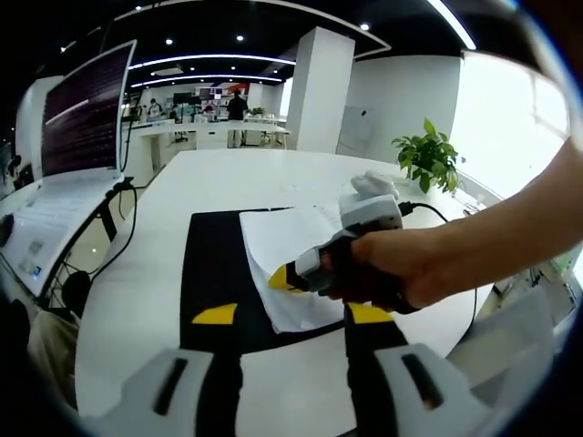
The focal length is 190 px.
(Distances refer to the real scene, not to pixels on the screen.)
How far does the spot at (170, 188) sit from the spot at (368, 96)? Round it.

364 cm.

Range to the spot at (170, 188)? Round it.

50 cm.

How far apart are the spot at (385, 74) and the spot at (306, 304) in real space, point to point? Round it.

379 cm.

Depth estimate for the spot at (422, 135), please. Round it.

207 cm.

